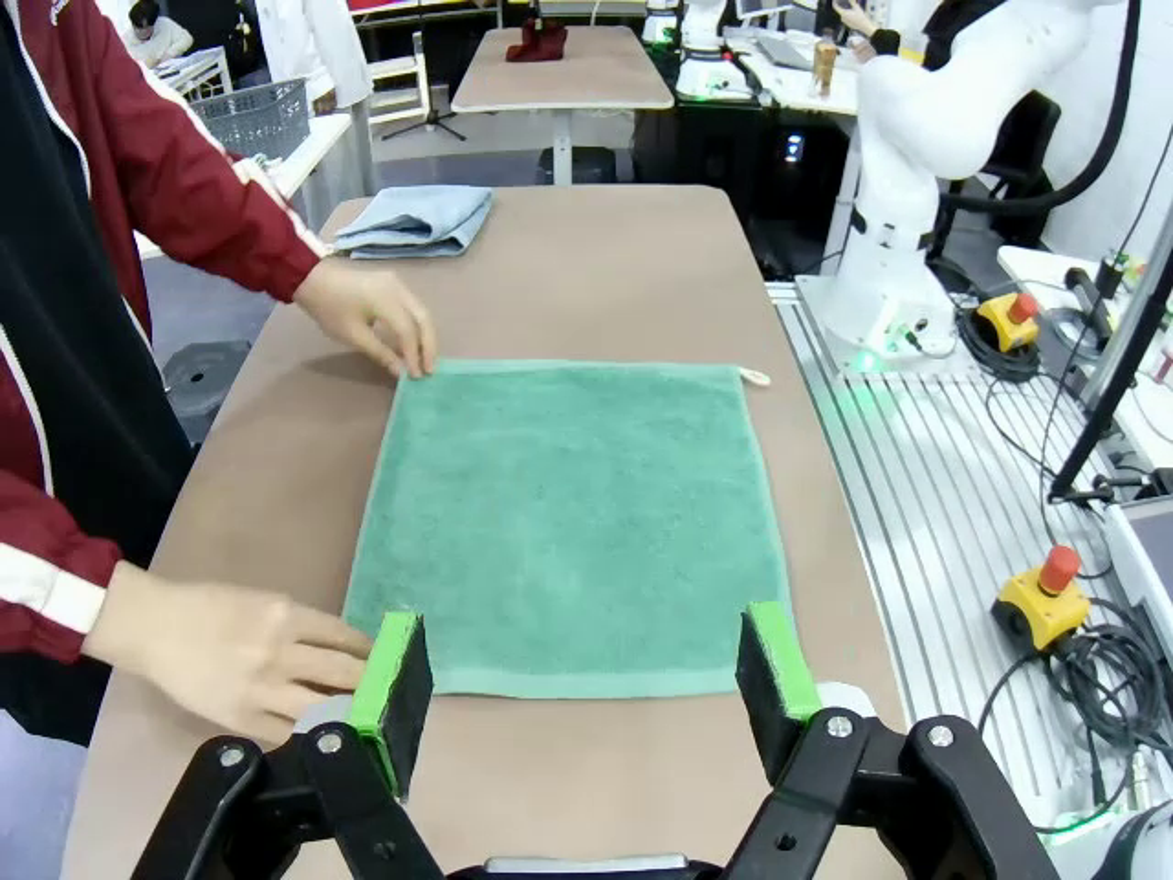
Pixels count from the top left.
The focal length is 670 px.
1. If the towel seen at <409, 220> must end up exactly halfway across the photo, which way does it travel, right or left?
right
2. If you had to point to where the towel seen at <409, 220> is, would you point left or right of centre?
left
